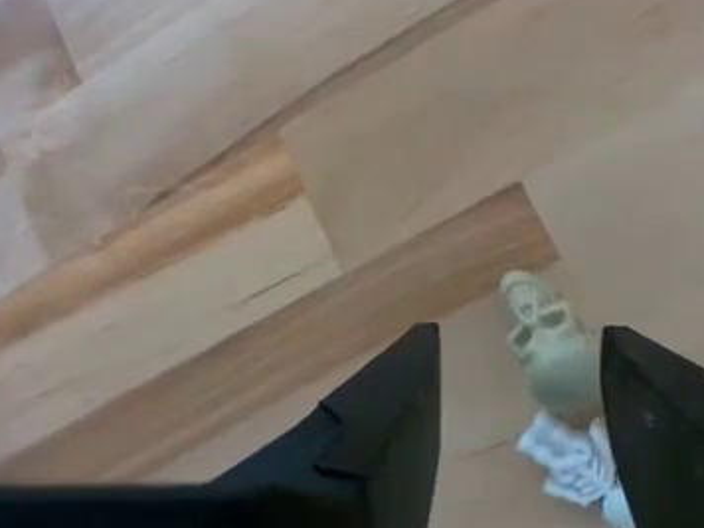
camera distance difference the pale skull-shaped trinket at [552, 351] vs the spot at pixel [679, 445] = 7.5 centimetres
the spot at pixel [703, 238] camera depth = 14.0 centimetres
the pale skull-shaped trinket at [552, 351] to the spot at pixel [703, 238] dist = 4.5 centimetres
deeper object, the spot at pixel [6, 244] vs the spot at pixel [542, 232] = The spot at pixel [6, 244]
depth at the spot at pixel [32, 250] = 21.0 centimetres
